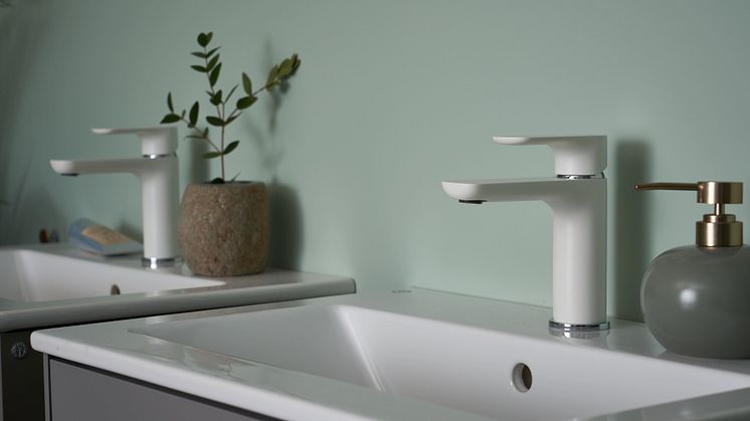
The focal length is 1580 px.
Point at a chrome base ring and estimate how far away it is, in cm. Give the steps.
Position in the image: (579, 327)
Endpoints: (550, 326), (608, 327)
Span in pixels = √((608 - 550)² + (327 - 326)²) = 58 px
Physical span ≈ 5.0 cm
Depth = focal length · physical span / span in pixels = 1580 · 5.0 / 58 = 136.2 cm
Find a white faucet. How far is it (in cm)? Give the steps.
Position in the image: (567, 222)
Endpoints: (535, 138), (597, 329)
Span in pixels = √((597 - 535)² + (329 - 138)²) = 201 px
Physical span ≈ 17.2 cm
Depth = focal length · physical span / span in pixels = 1580 · 17.2 / 201 = 135.2 cm
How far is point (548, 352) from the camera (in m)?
1.32
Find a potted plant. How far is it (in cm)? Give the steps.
Position in the image: (223, 201)
Endpoints: (211, 32), (223, 275)
Span in pixels = √((223 - 211)² + (275 - 32)²) = 243 px
Physical span ≈ 26.7 cm
Depth = focal length · physical span / span in pixels = 1580 · 26.7 / 243 = 173.6 cm
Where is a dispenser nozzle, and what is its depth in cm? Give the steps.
Position in the image: (716, 220)
Endpoints: (645, 183), (742, 240)
Span in pixels = √((742 - 645)² + (240 - 183)²) = 113 px
Physical span ≈ 8.8 cm
Depth = focal length · physical span / span in pixels = 1580 · 8.8 / 113 = 123.0 cm
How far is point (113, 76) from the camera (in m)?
2.19
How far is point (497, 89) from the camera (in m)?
1.50
